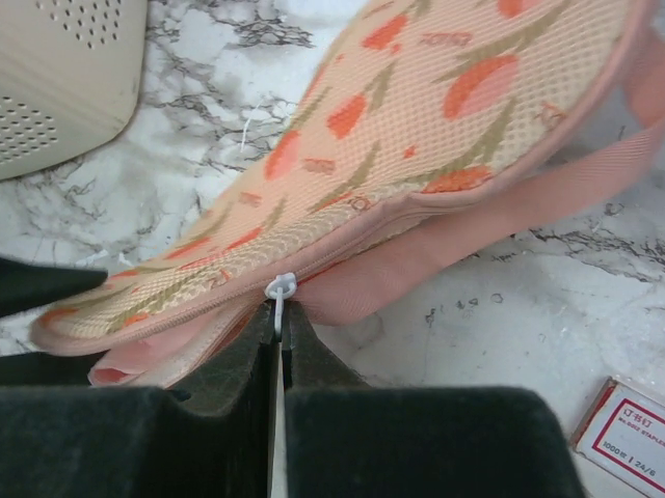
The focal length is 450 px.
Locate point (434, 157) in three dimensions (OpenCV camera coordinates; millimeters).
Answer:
(38, -34, 172)

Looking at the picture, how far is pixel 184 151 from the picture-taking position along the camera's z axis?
33.3cm

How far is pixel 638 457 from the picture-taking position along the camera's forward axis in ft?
0.660

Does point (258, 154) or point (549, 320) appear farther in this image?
point (258, 154)

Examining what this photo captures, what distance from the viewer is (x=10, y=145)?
0.324 m

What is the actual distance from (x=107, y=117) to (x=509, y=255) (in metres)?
0.297

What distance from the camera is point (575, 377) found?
22.7cm

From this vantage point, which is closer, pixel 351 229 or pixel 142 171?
pixel 351 229

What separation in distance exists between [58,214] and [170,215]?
12.0 centimetres

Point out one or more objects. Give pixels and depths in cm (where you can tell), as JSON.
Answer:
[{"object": "peach-pink webbing band", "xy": [523, 198]}, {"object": "small red-and-white box", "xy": [648, 441], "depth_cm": 20.1}]

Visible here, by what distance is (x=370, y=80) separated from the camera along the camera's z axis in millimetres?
211

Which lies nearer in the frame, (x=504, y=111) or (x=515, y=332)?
(x=504, y=111)

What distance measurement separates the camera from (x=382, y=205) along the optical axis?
14.4 centimetres

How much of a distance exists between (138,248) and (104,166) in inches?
3.31

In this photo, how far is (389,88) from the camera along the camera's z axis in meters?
0.203

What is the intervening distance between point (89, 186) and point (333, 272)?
0.294 m

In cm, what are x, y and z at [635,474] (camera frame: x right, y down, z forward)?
(13.0, 9.7, 20.0)

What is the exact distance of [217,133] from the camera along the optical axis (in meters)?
0.326
